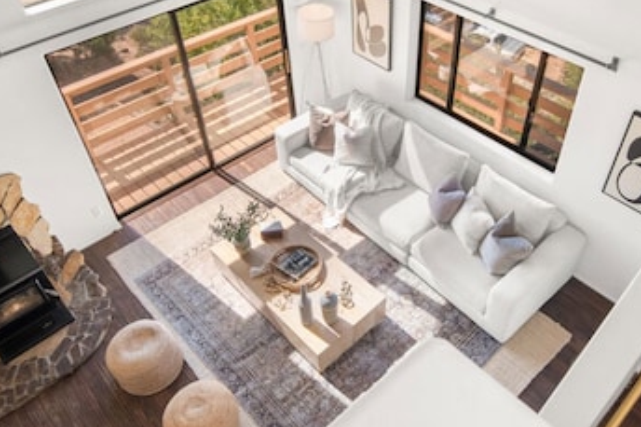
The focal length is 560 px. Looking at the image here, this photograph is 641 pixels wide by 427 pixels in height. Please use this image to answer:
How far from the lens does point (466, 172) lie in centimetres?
492

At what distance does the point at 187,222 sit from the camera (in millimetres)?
5563

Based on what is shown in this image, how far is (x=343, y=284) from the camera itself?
452 cm

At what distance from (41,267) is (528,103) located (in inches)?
158

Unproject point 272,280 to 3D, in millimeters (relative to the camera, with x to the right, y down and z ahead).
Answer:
(-358, 527, 4593)

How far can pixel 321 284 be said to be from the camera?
14.9 feet

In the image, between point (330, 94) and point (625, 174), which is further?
point (330, 94)

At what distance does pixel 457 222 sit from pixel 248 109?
9.42 ft

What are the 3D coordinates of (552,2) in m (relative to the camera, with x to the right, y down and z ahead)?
(1.63, -1.48, 3.72)

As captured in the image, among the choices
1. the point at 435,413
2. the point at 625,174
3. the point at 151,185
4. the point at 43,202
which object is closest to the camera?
the point at 435,413

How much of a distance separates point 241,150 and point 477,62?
2701mm

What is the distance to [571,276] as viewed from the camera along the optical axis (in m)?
4.73

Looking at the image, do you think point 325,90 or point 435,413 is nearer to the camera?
point 435,413

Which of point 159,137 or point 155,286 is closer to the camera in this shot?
point 155,286

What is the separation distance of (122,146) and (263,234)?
204cm

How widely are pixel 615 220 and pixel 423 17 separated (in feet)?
7.97

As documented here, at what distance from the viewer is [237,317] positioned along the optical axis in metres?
4.77

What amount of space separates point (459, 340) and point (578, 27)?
8.17 feet

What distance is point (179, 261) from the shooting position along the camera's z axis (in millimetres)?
5229

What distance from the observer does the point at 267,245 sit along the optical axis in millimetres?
4858

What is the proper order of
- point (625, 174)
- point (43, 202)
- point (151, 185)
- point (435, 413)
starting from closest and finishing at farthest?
1. point (435, 413)
2. point (625, 174)
3. point (43, 202)
4. point (151, 185)

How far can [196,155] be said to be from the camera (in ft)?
19.9

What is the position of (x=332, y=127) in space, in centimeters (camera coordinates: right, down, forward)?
(14, -86, 556)
